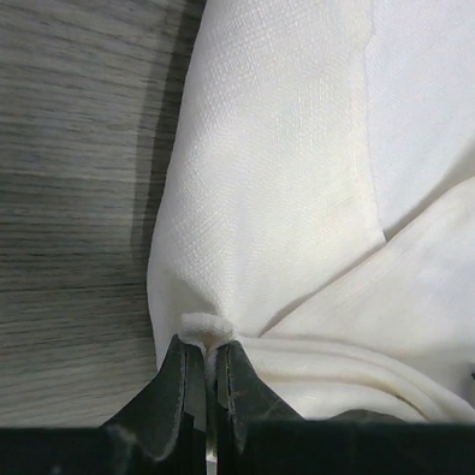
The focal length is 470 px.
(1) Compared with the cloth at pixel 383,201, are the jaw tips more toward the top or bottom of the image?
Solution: Bottom.
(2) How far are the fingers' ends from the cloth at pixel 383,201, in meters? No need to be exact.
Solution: Roughly 0.10 meters.
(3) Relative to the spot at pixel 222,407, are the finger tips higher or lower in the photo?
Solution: Higher.
